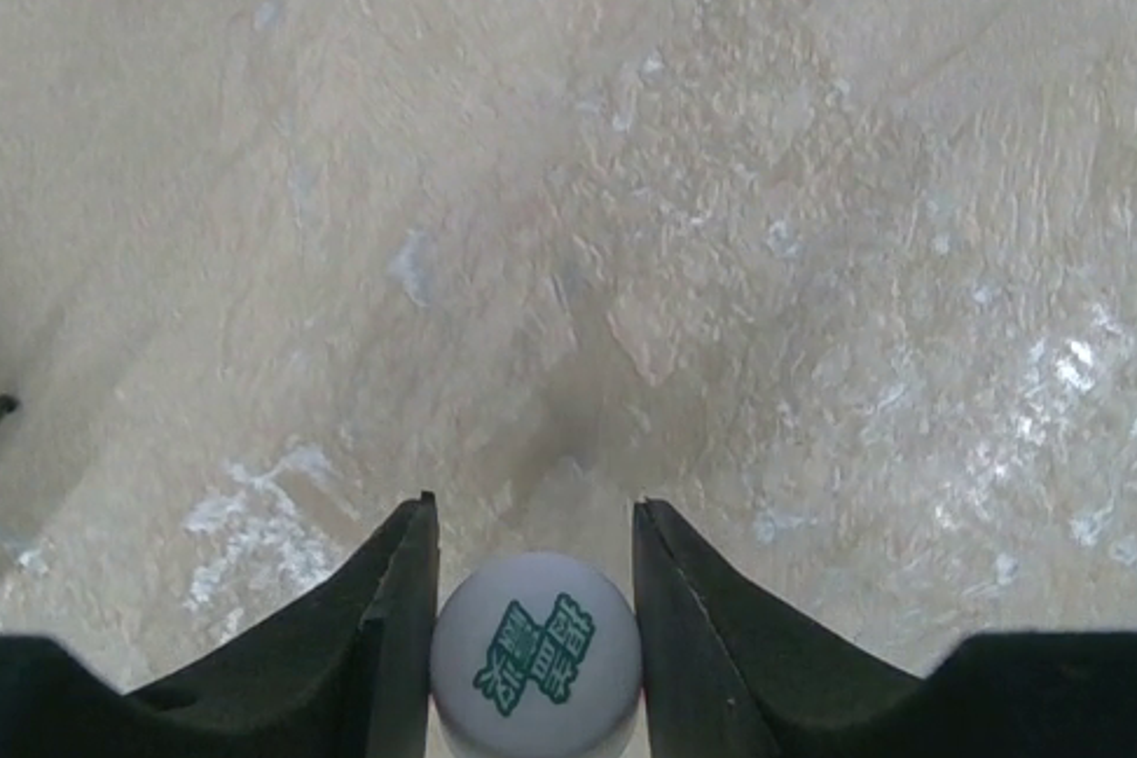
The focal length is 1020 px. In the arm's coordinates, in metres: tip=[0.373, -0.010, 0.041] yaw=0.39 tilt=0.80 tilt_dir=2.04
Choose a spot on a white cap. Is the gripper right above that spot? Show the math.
White cap: pixel (539, 632)
Spot straight below the gripper: (537, 544)
Gap right in the picture ≈ 0.003 m
Gap up in the picture ≈ -0.004 m
Picture right, in the arm's axes = (cos(yaw), sin(yaw)) = (cos(0.39), sin(0.39)) = (0.925, 0.380)
Picture up, in the arm's axes = (-sin(yaw), cos(yaw)) = (-0.380, 0.925)
Move = gap right * picture right + gap up * picture up = 0.003 * (0.925, 0.380) + (-0.004) * (-0.380, 0.925) = (0.004, -0.003) m
Target = tip + move = (0.373, -0.010) + (0.004, -0.003) = (0.377, -0.013) m
Distance to move = sqrt(0.004^2 + (-0.003)^2) = 0.005 m
Lined up (within 0.02 m)? 0.005 < 0.02, so yes
